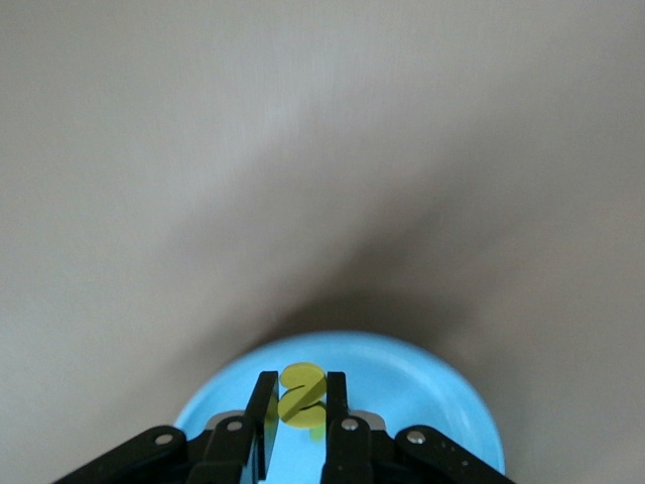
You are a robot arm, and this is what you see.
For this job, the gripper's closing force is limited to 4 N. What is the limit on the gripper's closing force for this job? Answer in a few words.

4 N

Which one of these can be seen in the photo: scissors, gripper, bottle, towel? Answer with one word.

Gripper

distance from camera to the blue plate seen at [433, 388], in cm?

The depth is 22.6 cm.

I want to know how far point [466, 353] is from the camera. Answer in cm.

23.7 cm or so.

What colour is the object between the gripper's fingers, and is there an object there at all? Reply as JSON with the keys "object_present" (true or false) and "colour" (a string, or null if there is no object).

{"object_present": true, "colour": "yellow"}

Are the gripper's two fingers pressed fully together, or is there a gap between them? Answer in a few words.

There is a gap between them

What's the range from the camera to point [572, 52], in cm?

Close to 20.3 cm.

